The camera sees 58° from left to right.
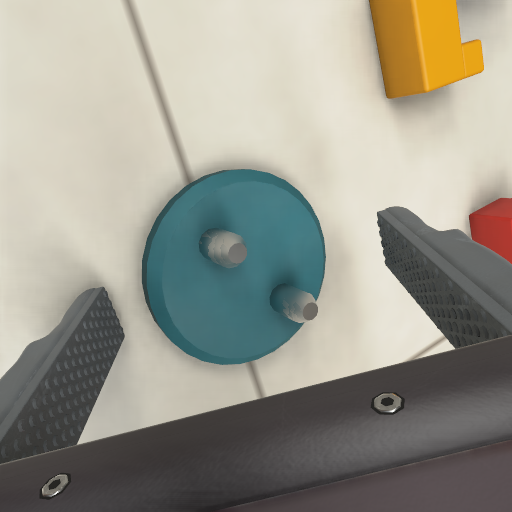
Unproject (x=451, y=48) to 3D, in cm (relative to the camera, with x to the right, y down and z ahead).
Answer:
(9.2, -9.8, 21.8)

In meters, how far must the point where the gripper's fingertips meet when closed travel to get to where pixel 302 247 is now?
0.04

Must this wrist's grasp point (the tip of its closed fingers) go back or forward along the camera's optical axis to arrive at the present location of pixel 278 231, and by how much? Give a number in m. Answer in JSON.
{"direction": "forward", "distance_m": 0.023}

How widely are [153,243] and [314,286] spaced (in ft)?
0.27

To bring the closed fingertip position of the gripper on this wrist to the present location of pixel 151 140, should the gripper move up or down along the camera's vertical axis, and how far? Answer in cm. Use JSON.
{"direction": "up", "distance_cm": 5.5}

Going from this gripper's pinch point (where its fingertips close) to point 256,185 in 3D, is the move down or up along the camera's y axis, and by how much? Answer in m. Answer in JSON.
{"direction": "up", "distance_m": 0.038}

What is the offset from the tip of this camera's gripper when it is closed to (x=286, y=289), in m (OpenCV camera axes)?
(0.018, 0.007, 0.021)

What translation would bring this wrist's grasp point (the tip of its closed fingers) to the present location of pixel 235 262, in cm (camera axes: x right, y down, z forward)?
(-0.4, -0.6, -1.0)

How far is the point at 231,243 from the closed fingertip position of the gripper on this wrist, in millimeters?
18

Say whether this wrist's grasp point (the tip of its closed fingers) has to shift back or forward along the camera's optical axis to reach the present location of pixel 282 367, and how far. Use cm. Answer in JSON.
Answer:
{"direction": "forward", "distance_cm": 5.4}

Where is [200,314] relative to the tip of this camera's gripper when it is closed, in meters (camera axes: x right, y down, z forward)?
(-0.020, 0.017, 0.012)

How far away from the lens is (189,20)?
0.19 metres

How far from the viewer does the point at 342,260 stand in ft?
0.81

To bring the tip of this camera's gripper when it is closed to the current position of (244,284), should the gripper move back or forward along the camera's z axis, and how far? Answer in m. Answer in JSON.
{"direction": "forward", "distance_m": 0.020}

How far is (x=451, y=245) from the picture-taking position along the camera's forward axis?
0.432 ft

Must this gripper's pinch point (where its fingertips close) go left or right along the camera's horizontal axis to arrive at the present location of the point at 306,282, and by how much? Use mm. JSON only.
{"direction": "right", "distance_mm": 28}

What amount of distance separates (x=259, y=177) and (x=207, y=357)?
8.3 centimetres

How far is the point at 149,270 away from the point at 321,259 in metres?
0.08

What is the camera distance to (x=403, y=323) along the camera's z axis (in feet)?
0.91

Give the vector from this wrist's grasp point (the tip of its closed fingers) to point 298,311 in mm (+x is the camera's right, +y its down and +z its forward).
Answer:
(22, 15, 10)
